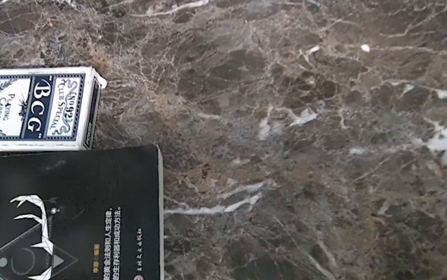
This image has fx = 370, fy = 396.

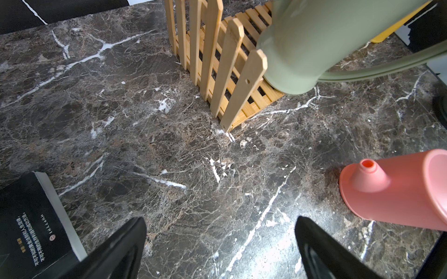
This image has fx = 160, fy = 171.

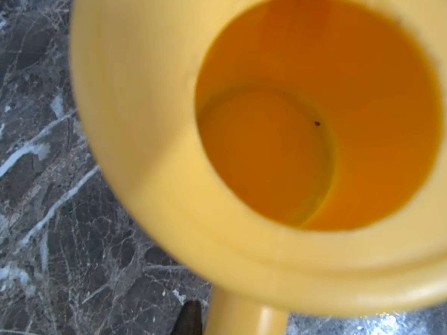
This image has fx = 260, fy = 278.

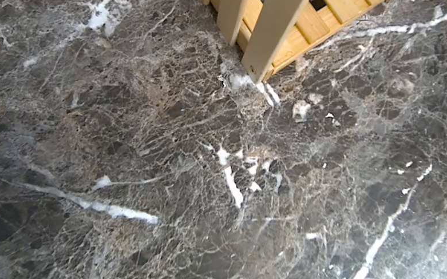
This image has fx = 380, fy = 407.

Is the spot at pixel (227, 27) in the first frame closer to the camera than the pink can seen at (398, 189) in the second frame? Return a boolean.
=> false
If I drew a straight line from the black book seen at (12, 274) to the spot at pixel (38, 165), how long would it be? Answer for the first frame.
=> 2.9 inches
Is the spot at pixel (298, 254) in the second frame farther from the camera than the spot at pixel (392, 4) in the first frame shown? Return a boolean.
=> false
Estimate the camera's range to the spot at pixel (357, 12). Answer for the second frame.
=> 6.6 inches
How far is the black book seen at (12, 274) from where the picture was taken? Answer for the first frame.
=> 8.7 inches
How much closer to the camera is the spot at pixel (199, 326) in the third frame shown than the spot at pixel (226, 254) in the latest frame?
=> 7.3 inches
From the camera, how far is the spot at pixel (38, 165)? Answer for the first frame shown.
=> 10.0 inches
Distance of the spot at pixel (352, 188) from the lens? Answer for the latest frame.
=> 10.8 inches
